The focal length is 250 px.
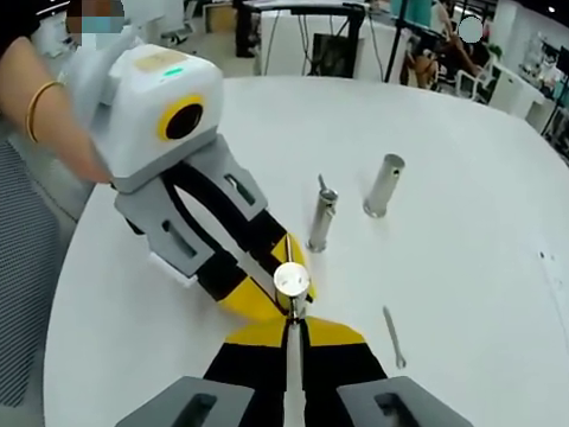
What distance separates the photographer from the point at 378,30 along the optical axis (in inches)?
54.58

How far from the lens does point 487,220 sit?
0.243 m

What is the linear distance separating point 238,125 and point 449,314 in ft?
1.130

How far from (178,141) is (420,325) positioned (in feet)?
0.712

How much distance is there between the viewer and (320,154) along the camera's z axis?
301mm

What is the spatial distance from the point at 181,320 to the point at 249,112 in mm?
312

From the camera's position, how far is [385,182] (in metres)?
0.208

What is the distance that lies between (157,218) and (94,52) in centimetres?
9.5

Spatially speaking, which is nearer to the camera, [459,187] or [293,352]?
[293,352]

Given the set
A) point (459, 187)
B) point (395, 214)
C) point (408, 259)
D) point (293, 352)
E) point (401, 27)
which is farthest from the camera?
point (401, 27)

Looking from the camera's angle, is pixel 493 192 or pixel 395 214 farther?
pixel 493 192

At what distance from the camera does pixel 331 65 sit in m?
1.906

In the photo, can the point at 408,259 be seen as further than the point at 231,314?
Yes

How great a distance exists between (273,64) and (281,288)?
6.593 ft

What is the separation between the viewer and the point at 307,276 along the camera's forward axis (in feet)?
0.421

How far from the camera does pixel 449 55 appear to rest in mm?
1549

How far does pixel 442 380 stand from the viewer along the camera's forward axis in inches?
5.36

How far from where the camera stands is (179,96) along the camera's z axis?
0.092 m

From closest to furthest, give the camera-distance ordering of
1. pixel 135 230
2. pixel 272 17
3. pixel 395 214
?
pixel 135 230, pixel 395 214, pixel 272 17

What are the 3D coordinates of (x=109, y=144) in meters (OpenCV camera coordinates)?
(-0.082, -0.032, 0.094)

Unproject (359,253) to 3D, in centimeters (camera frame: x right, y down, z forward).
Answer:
(6.7, 3.5, 21.4)

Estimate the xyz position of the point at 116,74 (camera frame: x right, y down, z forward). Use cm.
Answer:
(-7.5, -6.1, 8.0)

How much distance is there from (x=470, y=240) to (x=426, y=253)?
0.071 meters
